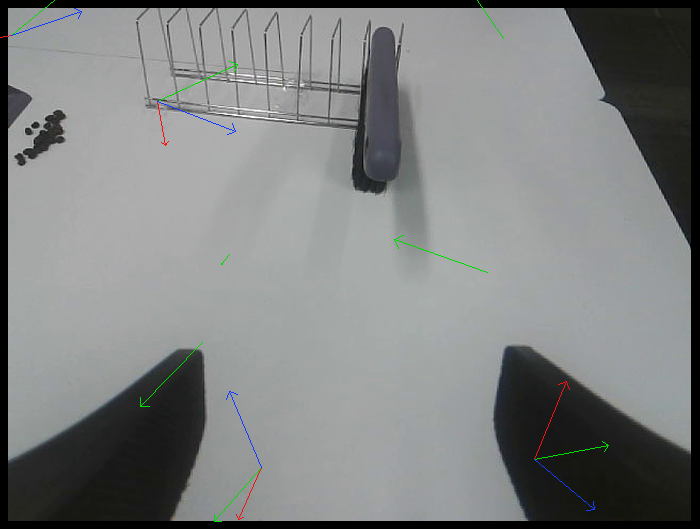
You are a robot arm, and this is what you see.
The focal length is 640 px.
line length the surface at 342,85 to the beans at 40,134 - 310 millimetres.
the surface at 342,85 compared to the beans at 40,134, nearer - The beans at 40,134.
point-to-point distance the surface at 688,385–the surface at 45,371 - 440 millimetres.
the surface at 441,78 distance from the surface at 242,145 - 247 millimetres.
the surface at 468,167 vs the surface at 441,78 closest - The surface at 468,167.
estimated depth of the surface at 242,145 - 627 millimetres.
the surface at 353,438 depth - 404 millimetres.
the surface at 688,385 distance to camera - 456 millimetres.
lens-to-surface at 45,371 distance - 429 millimetres.
